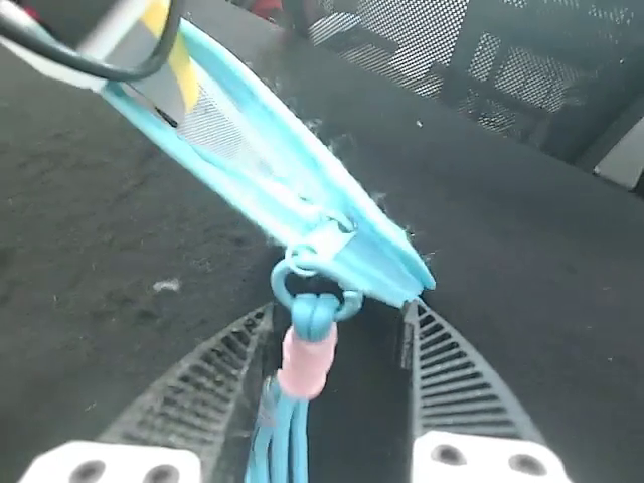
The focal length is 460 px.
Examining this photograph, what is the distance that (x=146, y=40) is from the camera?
0.426 ft

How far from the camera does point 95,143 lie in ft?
1.24

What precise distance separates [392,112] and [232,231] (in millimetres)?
239

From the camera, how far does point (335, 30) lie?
0.56 m

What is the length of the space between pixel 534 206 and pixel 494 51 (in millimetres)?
180

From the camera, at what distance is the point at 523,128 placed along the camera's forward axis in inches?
19.97

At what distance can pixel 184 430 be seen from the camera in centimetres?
8.5

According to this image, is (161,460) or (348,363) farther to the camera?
(348,363)

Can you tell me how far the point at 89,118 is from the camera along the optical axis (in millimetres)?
401

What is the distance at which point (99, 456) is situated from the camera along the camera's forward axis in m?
0.07

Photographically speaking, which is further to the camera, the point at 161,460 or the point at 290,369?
the point at 290,369

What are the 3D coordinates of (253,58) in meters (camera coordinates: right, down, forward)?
(-0.072, -0.202, 0.521)

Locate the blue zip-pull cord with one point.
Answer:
(303, 363)

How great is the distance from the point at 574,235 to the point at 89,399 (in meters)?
0.36

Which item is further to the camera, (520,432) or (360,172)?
(360,172)

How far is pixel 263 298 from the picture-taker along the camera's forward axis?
0.29 metres

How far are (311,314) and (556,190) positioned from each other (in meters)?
0.35

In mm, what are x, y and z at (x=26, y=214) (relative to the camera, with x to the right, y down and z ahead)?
(-199, -15, 315)
